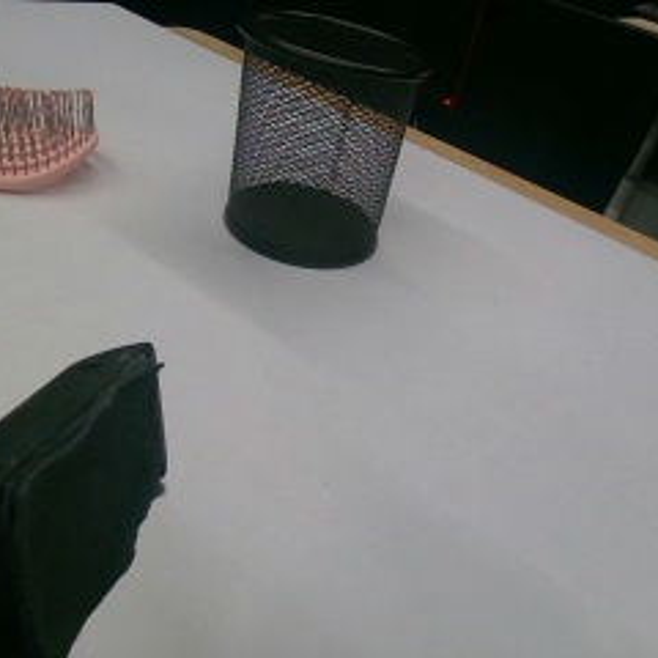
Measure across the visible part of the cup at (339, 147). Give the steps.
True span ≈ 7.4 cm
Edges: (238, 122), (395, 161)
Span in pixels = √((395 − 238)² + (161 − 122)²) = 162 px
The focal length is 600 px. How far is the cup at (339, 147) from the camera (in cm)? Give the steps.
Distance = focal length × true span / span in pixels = 600 × 7.4 / 162 = 27.4 cm
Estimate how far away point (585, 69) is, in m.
1.588
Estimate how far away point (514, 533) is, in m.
0.195
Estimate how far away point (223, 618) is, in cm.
15.2
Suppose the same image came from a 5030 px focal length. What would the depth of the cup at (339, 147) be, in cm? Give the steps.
Distance = focal length × true span / span in pixels = 5030 × 7.4 / 162 = 229.8 cm
